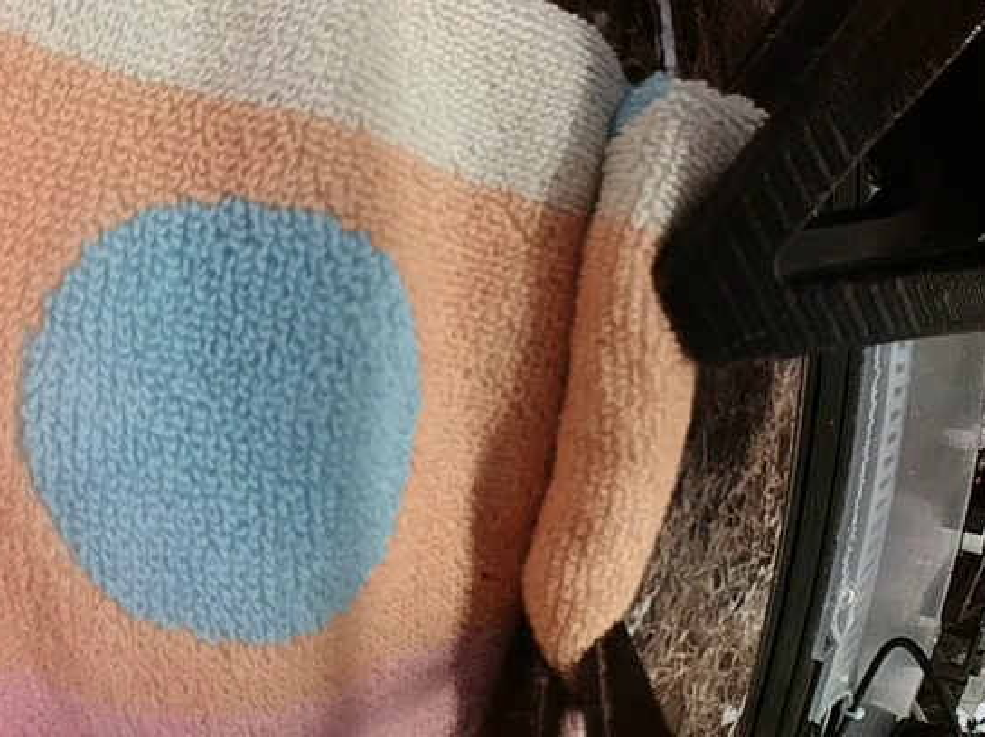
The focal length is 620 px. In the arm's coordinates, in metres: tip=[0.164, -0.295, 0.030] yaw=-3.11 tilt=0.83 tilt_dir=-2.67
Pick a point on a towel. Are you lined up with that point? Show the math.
Towel: pixel (346, 380)
Spot straight below the gripper: (572, 634)
Gap right in the image ≈ -0.035 m
Gap up in the image ≈ 0.049 m
Image right, in the arm's axes = (cos(yaw), sin(yaw)) = (cos(-3.11), sin(-3.11)) = (-1.000, -0.032)
Image up, in the arm's axes = (-sin(yaw), cos(yaw)) = (0.032, -1.000)
Move = gap right × image right + gap up × image up = -0.035 × (-1.000, -0.032) + 0.049 × (0.032, -1.000) = (0.037, -0.048) m
Goal = tip + move = (0.164, -0.295) + (0.037, -0.048) = (0.201, -0.343) m
Distance to move = √(0.037² + (-0.048)²) = 0.061 m
Lined up (within 0.02 m)? 0.061 ≥ 0.02, so no
